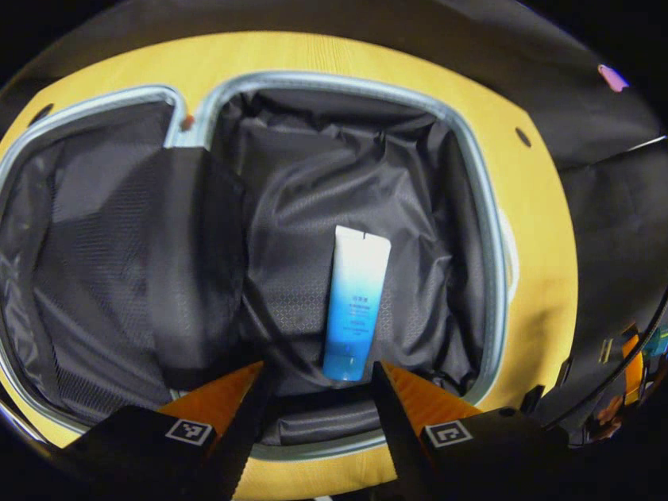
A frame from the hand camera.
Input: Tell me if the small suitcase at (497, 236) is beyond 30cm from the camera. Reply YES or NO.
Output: NO
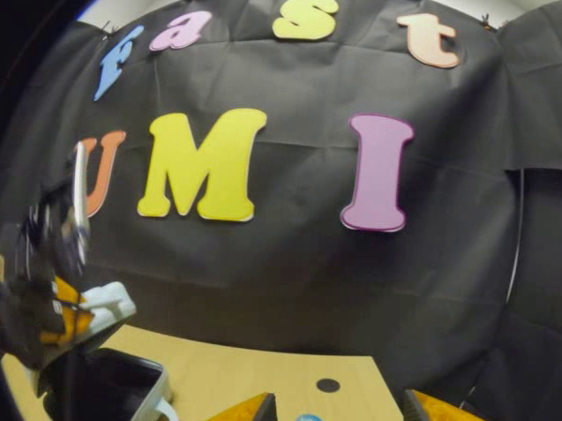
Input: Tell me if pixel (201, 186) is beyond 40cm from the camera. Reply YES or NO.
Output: YES
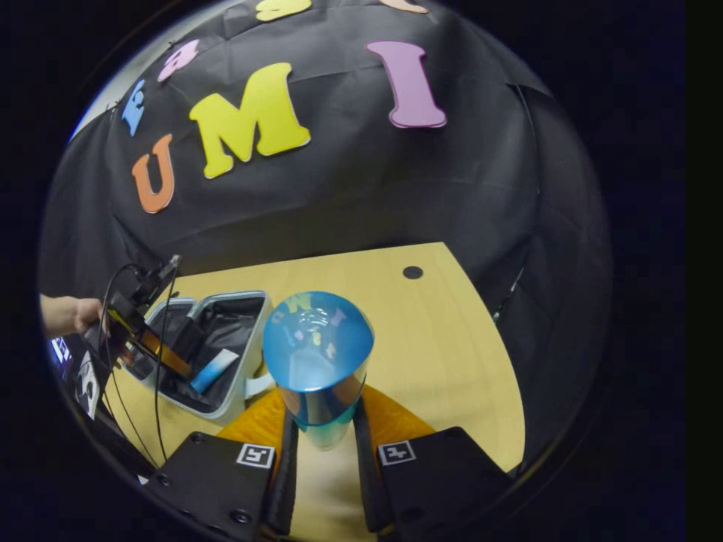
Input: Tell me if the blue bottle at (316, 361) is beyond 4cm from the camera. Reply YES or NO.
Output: YES
